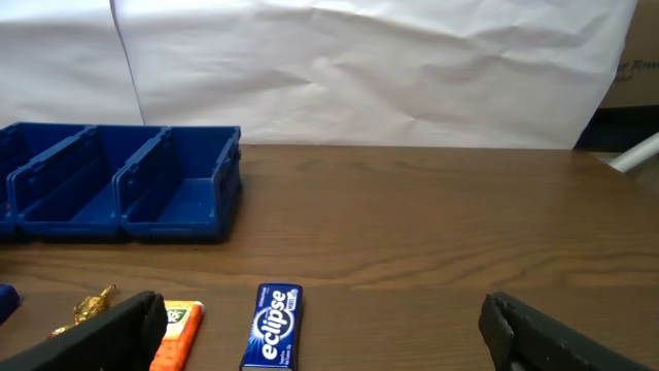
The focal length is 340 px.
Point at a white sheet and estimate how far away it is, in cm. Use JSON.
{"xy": [360, 71], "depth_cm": 55.8}
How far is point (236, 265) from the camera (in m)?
0.348
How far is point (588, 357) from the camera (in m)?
0.063
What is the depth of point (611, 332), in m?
0.293
